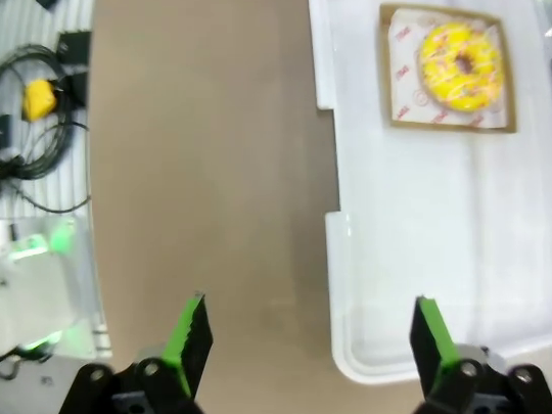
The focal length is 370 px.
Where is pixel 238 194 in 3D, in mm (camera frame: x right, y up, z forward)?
(-39, 13, 383)

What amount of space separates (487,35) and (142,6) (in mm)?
389

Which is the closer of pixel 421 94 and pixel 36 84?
pixel 421 94

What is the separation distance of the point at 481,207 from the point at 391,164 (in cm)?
11.3

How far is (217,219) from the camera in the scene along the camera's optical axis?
0.39m

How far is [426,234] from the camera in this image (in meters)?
0.36

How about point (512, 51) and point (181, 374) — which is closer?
point (181, 374)

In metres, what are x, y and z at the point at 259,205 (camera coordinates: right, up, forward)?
(-0.017, 0.001, 0.383)

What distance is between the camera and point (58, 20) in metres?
0.52

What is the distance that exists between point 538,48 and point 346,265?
35.1cm

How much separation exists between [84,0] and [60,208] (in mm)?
363

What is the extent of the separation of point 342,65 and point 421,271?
0.752 feet

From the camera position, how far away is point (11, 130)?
0.54 meters

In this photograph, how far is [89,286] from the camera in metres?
0.56

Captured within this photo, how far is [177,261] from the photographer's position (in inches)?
15.44

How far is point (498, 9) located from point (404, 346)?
408mm

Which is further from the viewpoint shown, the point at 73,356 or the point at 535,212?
the point at 73,356

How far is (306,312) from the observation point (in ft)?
1.27

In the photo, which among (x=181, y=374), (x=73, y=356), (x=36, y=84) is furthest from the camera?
(x=73, y=356)

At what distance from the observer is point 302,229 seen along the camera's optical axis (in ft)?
1.25

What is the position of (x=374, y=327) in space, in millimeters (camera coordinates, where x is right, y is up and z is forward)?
(105, -129, 374)

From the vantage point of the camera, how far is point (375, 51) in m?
0.35

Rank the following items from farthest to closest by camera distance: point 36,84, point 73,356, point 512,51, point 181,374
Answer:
point 73,356 > point 36,84 > point 512,51 > point 181,374
